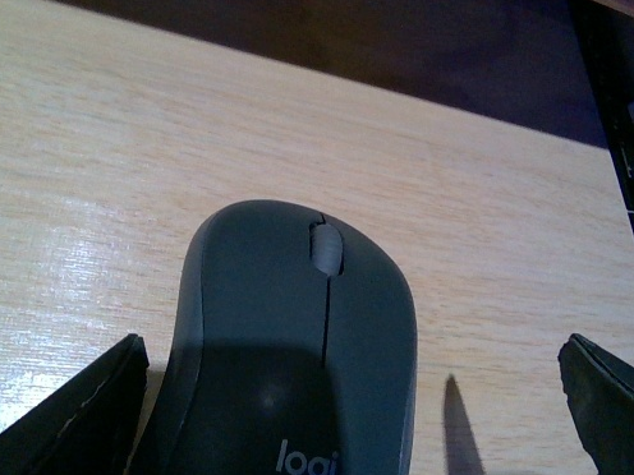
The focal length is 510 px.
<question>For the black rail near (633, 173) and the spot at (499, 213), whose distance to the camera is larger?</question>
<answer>The black rail near (633, 173)</answer>
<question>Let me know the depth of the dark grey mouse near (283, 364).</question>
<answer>0.092 metres</answer>
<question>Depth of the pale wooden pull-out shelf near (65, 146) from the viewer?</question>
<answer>0.136 metres</answer>
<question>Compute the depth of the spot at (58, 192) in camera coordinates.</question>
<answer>0.130 metres</answer>
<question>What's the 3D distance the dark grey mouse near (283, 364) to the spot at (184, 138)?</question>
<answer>0.086 metres</answer>
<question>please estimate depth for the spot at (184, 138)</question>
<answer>0.151 metres</answer>
